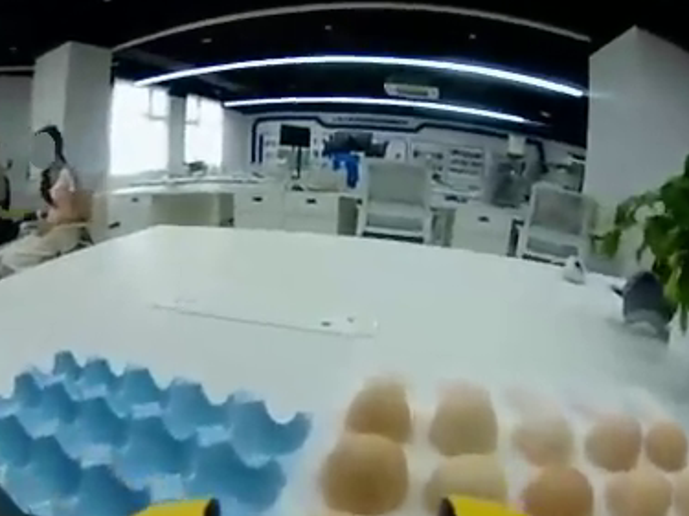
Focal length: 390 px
What's the range from the camera to the eggs at (x=366, y=474)? -> roughly 0.16 m
What's the range from the camera to point (x=131, y=74)? -> roughly 4.73 m
What's the range from the camera to point (x=535, y=243)? -> roughly 2.39 m
What's the range from the camera to point (x=274, y=188)? -> roughly 2.68 m
What's the range from the camera to point (x=144, y=175)? -> roughly 5.37 m
